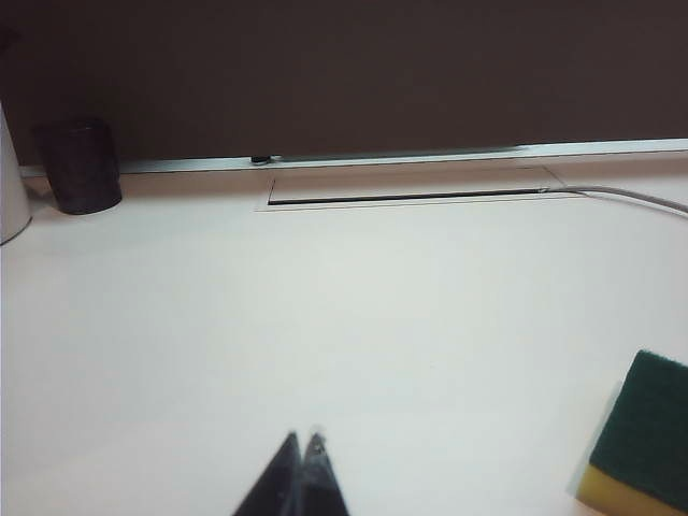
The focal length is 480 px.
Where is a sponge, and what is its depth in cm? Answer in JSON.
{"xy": [636, 473], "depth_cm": 23.4}
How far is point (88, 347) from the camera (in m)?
0.34
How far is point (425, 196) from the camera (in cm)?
56.0
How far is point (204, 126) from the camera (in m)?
0.64
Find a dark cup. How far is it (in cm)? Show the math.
Pixel: (75, 147)
Endpoints: (69, 121), (89, 212)
Size in pixels = sqrt((89 - 69)^2 + (212 - 121)^2) = 93 px
Physical size ≈ 10.3 cm
Distance = focal length * physical size / size in pixels = 480 * 10.3 / 93 = 53.2 cm
